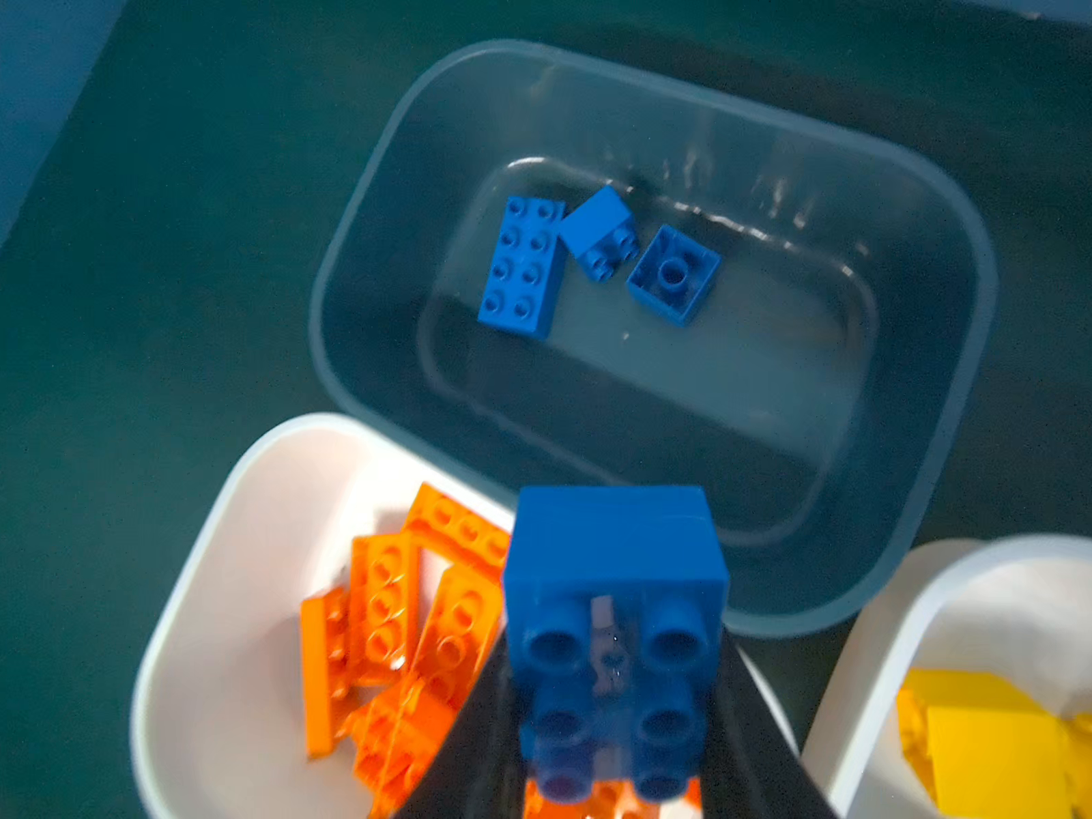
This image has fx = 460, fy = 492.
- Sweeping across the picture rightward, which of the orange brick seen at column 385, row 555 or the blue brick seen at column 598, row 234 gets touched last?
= the blue brick
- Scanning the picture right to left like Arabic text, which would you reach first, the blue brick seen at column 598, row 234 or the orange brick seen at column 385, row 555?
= the blue brick
